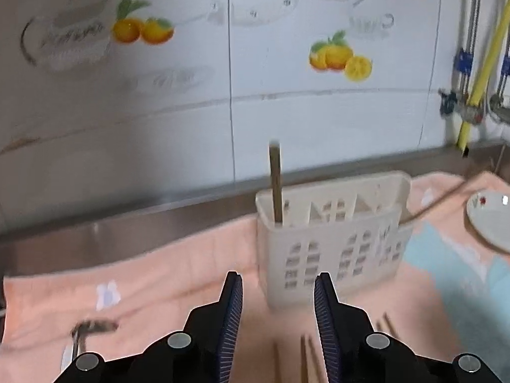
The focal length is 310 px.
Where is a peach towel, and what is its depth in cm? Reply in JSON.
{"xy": [150, 292], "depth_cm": 35.9}
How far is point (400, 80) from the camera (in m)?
0.416
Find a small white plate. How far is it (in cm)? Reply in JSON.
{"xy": [505, 220], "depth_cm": 50.1}
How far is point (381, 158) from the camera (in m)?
0.478
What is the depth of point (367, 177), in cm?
36.8
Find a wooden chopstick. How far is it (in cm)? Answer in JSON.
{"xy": [315, 361], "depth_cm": 31.2}
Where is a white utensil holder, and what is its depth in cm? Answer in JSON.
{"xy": [343, 226], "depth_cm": 30.2}
